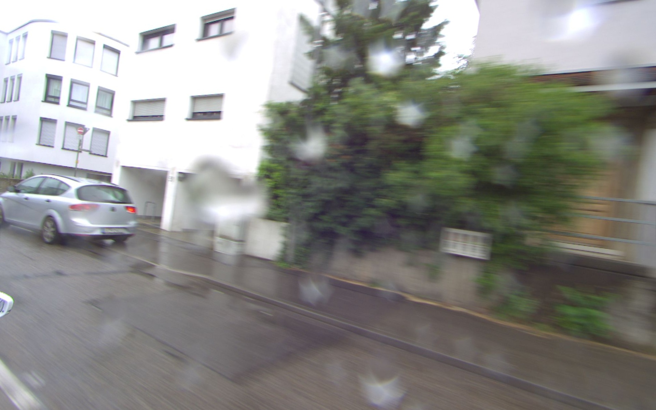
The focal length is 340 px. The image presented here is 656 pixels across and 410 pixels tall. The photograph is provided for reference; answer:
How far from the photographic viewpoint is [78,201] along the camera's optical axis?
751 centimetres

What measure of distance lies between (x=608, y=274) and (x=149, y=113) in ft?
50.7

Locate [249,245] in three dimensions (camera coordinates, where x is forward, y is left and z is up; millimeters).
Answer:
(9118, 2170, -813)

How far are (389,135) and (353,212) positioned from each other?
1.98 m

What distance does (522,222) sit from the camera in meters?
5.00

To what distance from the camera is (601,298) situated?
512cm

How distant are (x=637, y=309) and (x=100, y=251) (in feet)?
33.8

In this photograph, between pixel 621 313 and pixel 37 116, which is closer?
pixel 621 313

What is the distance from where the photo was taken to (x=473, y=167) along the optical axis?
15.4ft

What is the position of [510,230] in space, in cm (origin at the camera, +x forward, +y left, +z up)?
(512, -275, -24)

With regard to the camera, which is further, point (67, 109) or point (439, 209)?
point (67, 109)

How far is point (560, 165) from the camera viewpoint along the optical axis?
507cm

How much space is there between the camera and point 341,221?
7018 millimetres

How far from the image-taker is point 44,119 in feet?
73.4

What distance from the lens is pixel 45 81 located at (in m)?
22.4

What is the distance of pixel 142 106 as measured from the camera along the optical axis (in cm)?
1432

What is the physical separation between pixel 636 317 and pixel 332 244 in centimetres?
526

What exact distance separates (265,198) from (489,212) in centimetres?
662

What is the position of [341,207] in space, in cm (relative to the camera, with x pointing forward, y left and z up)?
(744, -27, 15)

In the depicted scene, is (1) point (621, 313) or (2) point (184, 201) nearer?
(1) point (621, 313)

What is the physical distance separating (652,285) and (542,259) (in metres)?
1.37

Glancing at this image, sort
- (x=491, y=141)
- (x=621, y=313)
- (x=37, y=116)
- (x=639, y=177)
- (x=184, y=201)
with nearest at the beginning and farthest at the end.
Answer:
(x=491, y=141) < (x=621, y=313) < (x=639, y=177) < (x=184, y=201) < (x=37, y=116)

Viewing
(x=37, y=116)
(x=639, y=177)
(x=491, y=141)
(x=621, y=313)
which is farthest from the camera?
(x=37, y=116)
